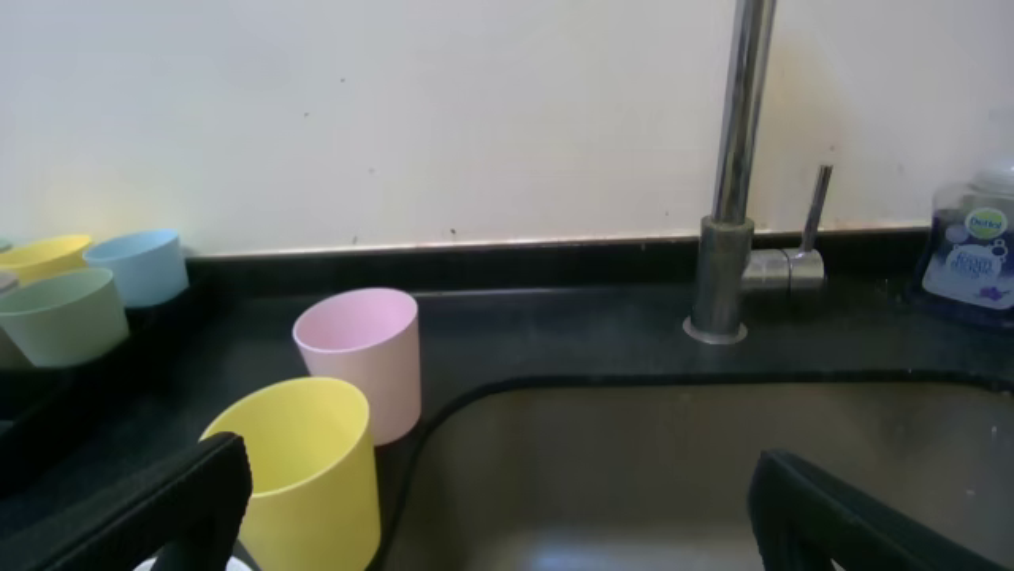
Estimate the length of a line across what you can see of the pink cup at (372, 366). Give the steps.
True span ≈ 6.3 cm
Edges: (308, 370), (419, 364)
Apparent span = √((419 - 308)² + (370 - 364)²) = 111 px
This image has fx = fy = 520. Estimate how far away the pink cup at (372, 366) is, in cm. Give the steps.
Distance = focal length · true span / apparent span = 520 · 6.3 / 111 = 29.5 cm
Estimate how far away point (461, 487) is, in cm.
33.3
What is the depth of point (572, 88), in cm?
42.2
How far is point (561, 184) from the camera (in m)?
0.458
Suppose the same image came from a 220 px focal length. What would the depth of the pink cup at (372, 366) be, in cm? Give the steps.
Distance = focal length · true span / apparent span = 220 · 6.3 / 111 = 12.5 cm
